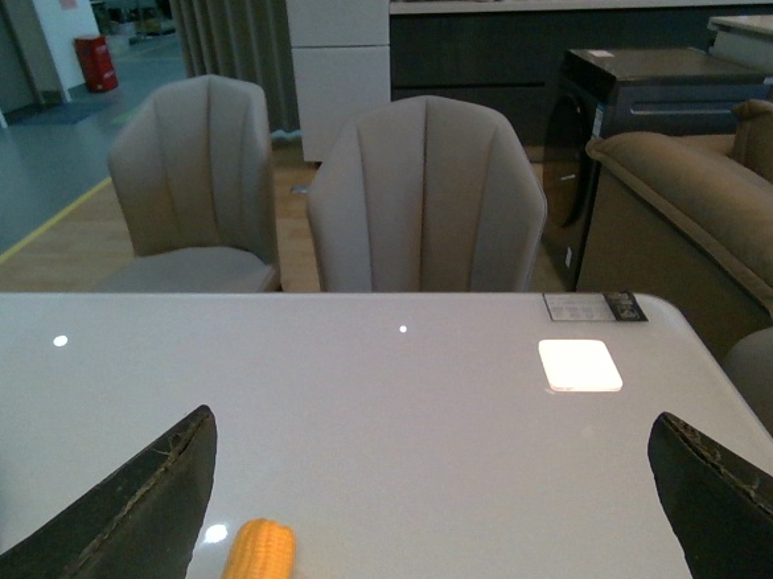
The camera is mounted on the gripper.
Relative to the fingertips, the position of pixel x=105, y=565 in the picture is lower.
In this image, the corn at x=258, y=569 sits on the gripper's left.
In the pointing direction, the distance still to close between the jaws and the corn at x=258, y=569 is 15.9 cm.
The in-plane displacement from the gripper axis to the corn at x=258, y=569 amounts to 10.4 cm left and 28.5 cm down.
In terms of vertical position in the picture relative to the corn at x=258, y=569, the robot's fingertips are further up.
